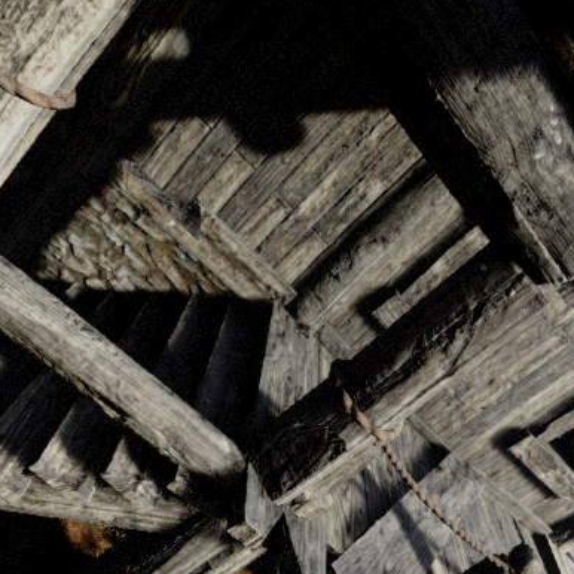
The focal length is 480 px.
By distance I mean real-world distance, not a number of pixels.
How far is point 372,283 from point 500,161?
2.77m

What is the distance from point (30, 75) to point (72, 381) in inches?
55.7

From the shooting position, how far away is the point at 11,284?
2.22m

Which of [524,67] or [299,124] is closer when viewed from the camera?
[524,67]

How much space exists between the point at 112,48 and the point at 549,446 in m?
6.15

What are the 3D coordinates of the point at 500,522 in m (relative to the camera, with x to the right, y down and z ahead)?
(2.51, 2.80, 5.55)

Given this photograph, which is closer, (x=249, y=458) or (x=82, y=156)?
(x=249, y=458)

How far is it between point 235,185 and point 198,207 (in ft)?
1.27

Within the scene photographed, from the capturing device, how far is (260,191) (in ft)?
14.0

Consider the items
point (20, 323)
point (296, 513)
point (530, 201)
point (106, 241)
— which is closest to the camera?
point (530, 201)

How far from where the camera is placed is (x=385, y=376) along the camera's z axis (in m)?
2.43

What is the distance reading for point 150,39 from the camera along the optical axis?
363cm

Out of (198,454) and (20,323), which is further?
(198,454)

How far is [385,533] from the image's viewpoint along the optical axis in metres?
3.24

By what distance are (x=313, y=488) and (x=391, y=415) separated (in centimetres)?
74

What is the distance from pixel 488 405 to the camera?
5300 mm

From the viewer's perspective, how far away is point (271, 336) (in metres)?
4.06

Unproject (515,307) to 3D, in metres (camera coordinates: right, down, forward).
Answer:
(1.07, 0.11, 2.32)

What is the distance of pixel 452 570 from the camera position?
385 cm

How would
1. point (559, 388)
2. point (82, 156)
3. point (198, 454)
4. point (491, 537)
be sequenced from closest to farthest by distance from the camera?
point (198, 454) < point (82, 156) < point (491, 537) < point (559, 388)

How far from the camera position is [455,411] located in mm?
5323

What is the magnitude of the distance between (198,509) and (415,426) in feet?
11.1

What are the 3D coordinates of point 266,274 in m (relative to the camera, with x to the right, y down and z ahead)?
(-0.20, -0.10, 4.49)
